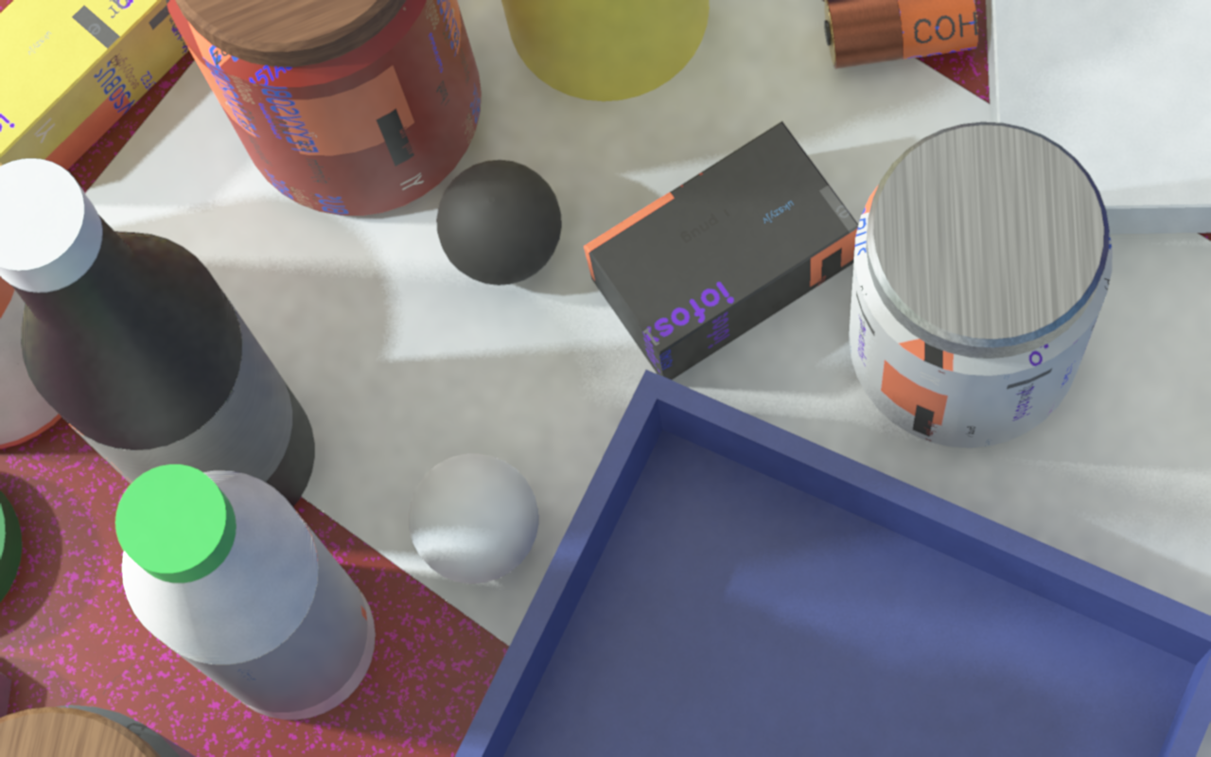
Measured point to point, the box at <723, 252> and the spot at <974, 265> are 0.110m apart.
From the lens, the bottle at <243, 589> is about 0.674m away.
The distance between the lens and the battery at <897, 29> is 0.833m.
From where the picture was taken, the box at <723, 252> is about 0.802m away.
Measured in 3D, the distance from the ball at <499, 222> to the battery at <897, 29> is 0.155m.
The ball at <499, 222> has a depth from the camera of 0.804m.
